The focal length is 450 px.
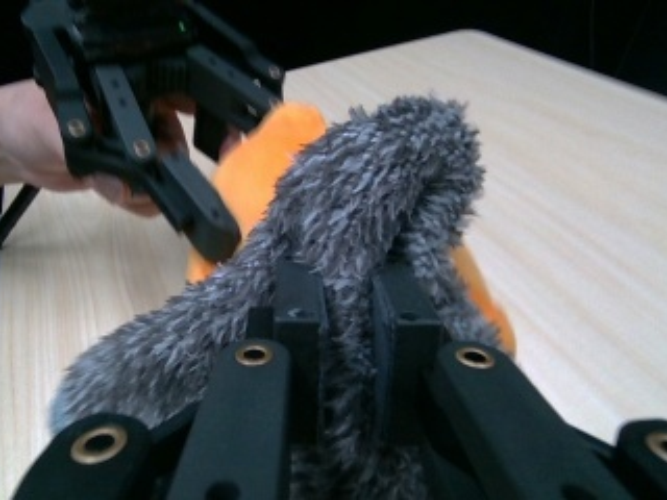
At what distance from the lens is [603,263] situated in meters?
0.300

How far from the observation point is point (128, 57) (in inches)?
6.79

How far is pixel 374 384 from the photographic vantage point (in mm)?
82

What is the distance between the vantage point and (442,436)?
0.065 m

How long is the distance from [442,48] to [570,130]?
0.230m

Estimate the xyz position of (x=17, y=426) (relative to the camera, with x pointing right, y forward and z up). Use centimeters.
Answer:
(-16.0, 21.4, -8.9)

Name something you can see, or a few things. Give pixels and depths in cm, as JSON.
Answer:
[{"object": "fur", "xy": [351, 228], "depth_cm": 8.6}]

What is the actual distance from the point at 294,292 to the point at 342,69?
1.701ft

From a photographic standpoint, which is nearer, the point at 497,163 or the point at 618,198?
the point at 618,198

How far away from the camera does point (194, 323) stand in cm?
8.8

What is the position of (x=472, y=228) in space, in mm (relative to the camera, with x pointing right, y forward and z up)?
(96, 327, 15)

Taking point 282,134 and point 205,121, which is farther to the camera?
point 205,121

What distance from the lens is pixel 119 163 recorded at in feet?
0.485

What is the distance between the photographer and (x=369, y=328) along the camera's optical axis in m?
0.085

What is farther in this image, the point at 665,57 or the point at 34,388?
the point at 665,57

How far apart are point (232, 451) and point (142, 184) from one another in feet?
0.402

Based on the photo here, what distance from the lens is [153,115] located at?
7.96 inches

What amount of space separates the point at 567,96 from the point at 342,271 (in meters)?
0.479
